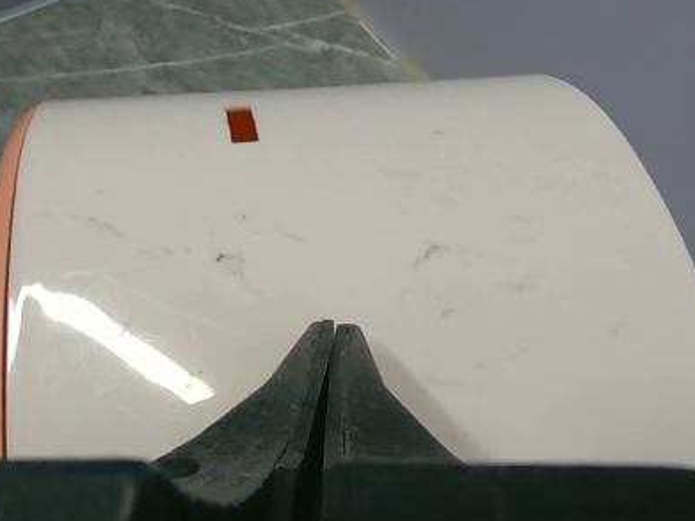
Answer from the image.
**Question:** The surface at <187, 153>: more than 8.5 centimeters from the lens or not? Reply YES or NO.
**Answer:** YES

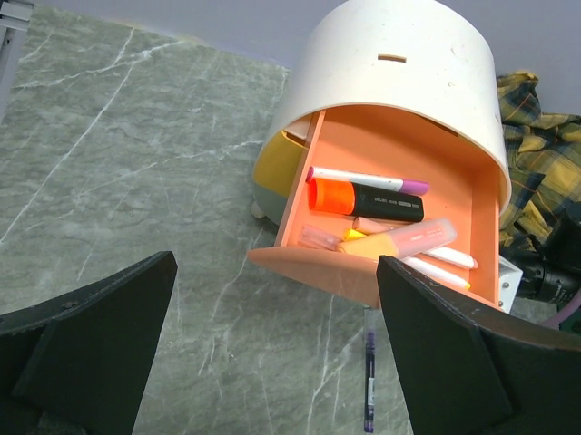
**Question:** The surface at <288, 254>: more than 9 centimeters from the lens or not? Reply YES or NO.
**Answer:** YES

